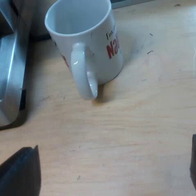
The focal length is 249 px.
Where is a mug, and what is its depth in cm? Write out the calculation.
Position in the image: (101, 57)
Edges: (60, 52), (118, 40)
Apparent size = √((118 - 60)² + (52 - 40)²) = 59 px
Real size ≈ 7.5 cm
Depth = focal length × real size / apparent size = 249 × 7.5 / 59 = 31.7 cm
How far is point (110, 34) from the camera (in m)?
0.30
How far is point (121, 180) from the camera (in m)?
0.27
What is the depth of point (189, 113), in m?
0.30
